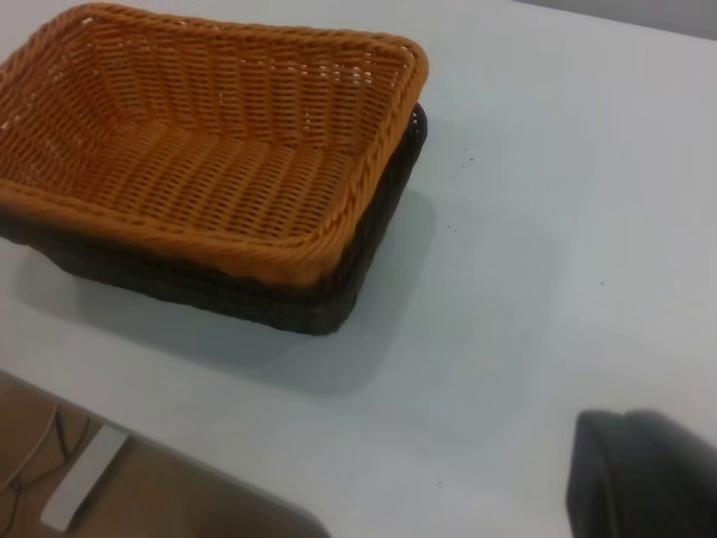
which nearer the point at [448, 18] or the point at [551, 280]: the point at [551, 280]
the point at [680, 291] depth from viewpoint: 41.2cm
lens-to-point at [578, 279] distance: 42.0cm
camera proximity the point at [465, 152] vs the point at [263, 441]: the point at [263, 441]
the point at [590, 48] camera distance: 53.3cm
